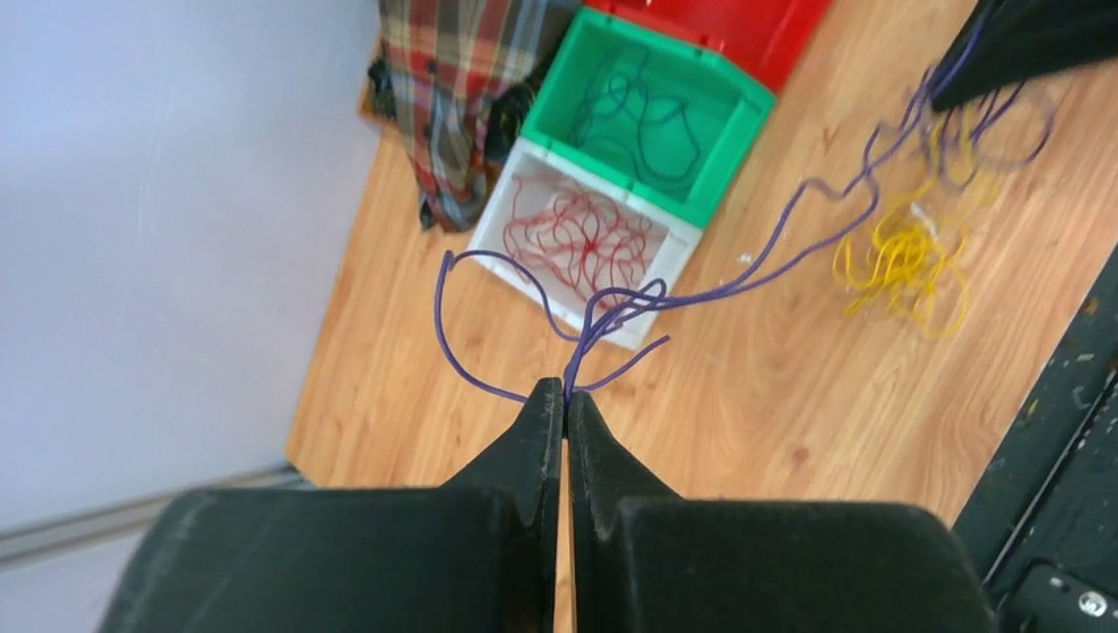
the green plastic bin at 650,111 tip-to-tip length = 18.6cm
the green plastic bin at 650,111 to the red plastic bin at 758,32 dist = 11.8cm
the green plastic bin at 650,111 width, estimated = 11.9cm
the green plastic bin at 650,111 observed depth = 53.5cm
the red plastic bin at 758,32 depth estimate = 44.8cm
